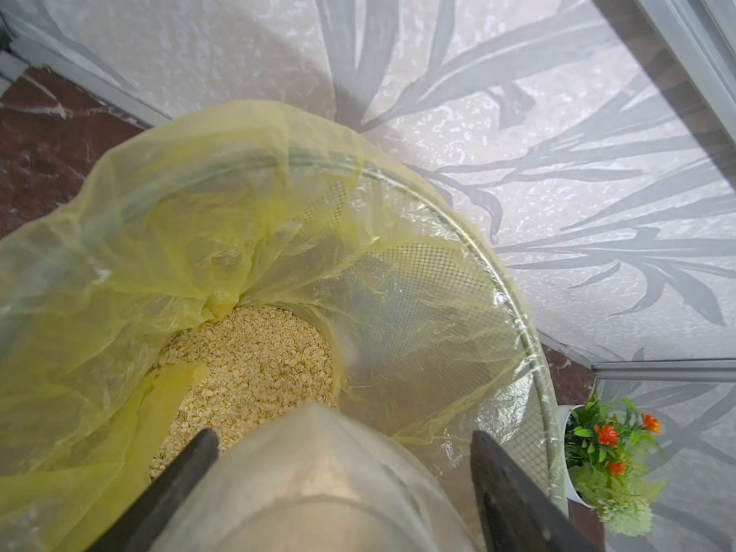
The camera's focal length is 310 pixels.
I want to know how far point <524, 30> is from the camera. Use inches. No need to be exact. 10 in from the camera.
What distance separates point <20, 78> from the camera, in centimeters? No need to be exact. Around 31 cm.
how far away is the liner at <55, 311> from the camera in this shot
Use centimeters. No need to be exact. 9 cm, roughly.
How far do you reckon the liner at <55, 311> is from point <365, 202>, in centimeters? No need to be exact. It comes to 13 cm.
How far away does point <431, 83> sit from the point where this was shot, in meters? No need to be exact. Somewhere near 0.30 m.
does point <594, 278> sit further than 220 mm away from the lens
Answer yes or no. Yes
